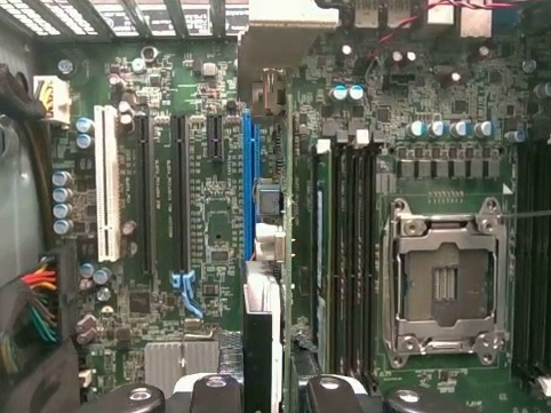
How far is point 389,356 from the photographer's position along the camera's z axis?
0.275 meters

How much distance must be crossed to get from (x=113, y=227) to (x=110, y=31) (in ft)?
0.348

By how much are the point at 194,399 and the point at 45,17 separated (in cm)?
19.9

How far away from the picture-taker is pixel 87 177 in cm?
25.2

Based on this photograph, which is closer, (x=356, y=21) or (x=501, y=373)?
(x=356, y=21)

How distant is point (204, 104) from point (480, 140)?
16.5cm

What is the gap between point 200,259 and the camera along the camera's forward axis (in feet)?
0.861

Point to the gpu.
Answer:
(258, 346)

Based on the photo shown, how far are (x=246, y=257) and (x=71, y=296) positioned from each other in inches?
3.96

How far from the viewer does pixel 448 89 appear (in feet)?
0.890

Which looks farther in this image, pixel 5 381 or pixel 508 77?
pixel 508 77

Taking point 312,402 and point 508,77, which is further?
point 508,77

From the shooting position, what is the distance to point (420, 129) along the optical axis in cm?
26.3

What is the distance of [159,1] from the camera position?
7.87 inches

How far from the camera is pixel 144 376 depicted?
26.3 cm

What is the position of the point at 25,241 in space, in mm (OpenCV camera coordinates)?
(-134, 19, 232)

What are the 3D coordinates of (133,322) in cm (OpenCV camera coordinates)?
(-8.4, 6.8, 26.0)

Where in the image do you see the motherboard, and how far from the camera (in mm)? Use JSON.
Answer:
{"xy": [212, 215], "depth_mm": 262}

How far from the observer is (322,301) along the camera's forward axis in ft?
0.813
